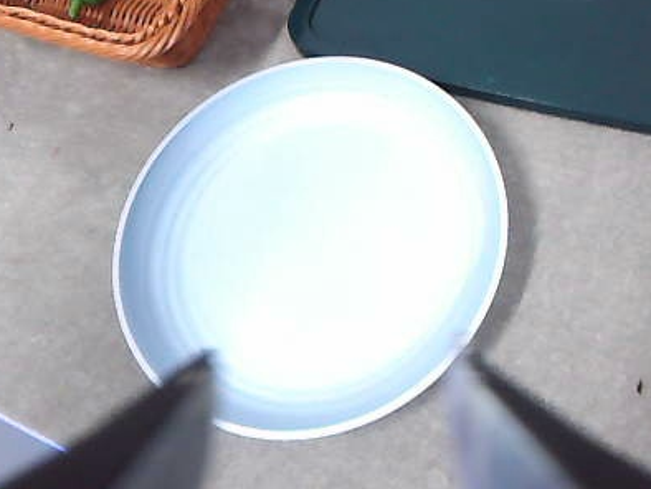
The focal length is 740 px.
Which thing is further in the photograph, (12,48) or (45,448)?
(12,48)

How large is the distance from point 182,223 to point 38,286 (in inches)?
3.51

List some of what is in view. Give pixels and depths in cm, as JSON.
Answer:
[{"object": "blue plate", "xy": [309, 240], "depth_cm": 38.5}]

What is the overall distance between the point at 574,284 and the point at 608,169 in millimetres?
61

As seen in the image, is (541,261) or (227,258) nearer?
(541,261)

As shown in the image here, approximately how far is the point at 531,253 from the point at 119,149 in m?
0.24

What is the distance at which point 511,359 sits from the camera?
33.5cm

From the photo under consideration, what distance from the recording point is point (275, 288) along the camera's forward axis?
14.97 inches

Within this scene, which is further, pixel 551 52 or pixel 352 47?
pixel 352 47

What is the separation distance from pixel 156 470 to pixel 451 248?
0.28 metres

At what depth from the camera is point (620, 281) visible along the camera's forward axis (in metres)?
0.34

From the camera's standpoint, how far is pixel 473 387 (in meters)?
0.11

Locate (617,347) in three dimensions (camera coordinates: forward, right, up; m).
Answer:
(0.325, 0.127, -0.045)

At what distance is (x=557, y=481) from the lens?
8.6cm

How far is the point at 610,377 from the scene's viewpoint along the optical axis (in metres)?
0.32

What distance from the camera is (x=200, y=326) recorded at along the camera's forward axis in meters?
0.38

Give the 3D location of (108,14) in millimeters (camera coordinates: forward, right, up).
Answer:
(472, -138, 146)

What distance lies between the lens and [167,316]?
0.39 metres
